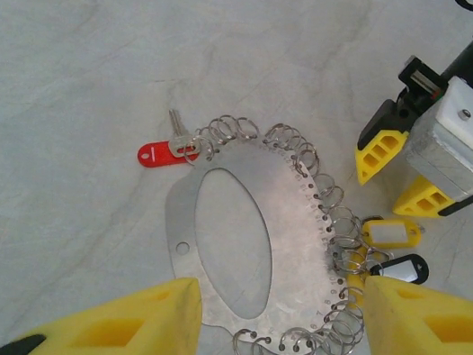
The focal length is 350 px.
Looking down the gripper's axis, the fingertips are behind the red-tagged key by 19 cm.
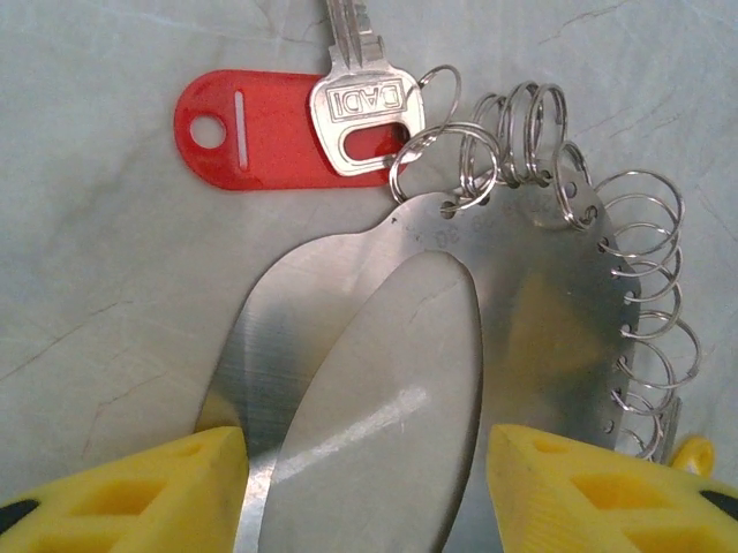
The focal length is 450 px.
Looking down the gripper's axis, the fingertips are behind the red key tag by 2 cm.
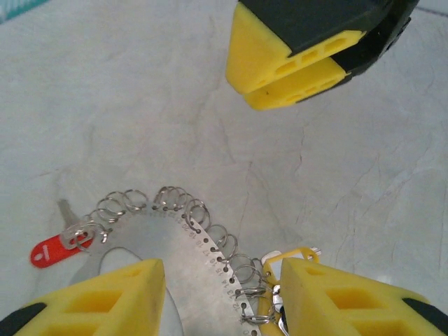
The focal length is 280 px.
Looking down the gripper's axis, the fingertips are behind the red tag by 10 cm.
